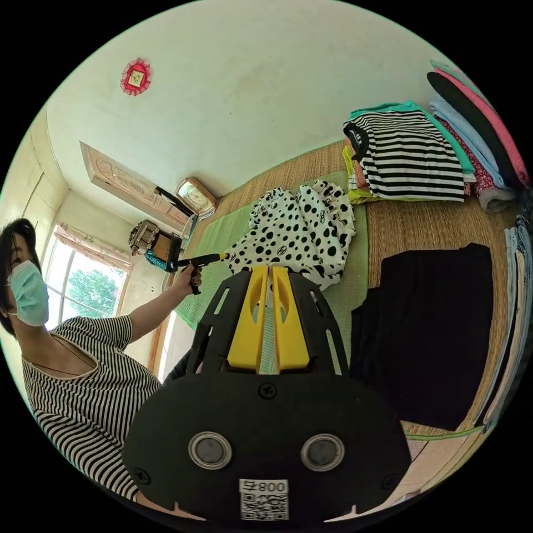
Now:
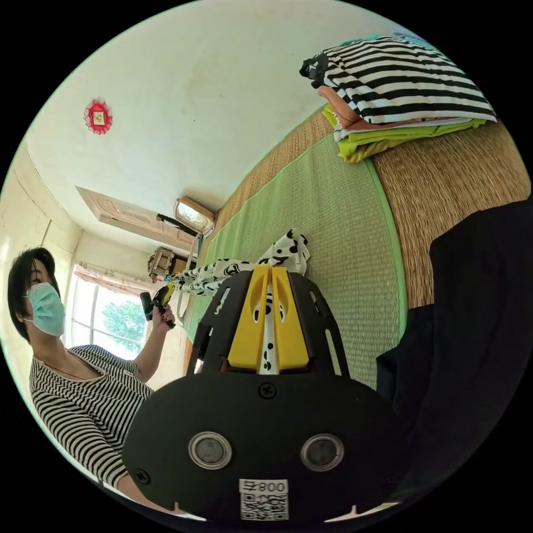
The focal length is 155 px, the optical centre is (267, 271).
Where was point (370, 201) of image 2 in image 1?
[357, 231]
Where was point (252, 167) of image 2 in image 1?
[266, 169]
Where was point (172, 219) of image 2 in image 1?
[171, 195]
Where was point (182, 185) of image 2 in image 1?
[194, 167]
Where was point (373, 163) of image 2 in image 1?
[365, 207]
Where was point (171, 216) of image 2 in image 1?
[171, 191]
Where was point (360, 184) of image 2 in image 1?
[354, 218]
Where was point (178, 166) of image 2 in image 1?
[197, 148]
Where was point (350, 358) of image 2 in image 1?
[335, 314]
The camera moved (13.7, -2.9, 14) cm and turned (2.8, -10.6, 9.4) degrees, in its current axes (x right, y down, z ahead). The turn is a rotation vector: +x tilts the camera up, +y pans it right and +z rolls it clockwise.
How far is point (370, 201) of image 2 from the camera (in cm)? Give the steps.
Same point in image 1: (357, 231)
Lens distortion: too large to triangulate
Estimated depth: about 20.6 cm
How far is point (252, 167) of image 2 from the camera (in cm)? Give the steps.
Same point in image 1: (266, 169)
Lens distortion: too large to triangulate
Estimated depth: about 77.0 cm
